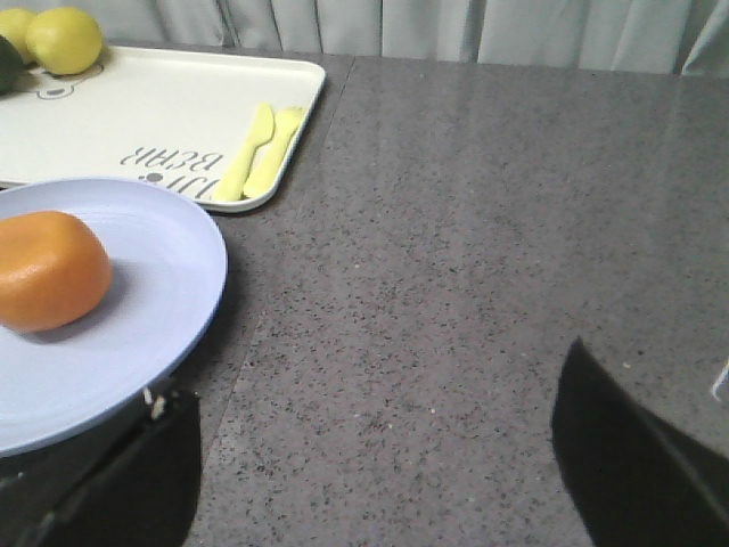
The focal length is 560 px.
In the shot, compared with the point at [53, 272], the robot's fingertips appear lower.
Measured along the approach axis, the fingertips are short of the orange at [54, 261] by 19.8 cm.
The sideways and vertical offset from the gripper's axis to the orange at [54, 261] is 17.7 cm left and 4.1 cm down.
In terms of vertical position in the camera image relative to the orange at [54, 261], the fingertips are further down.
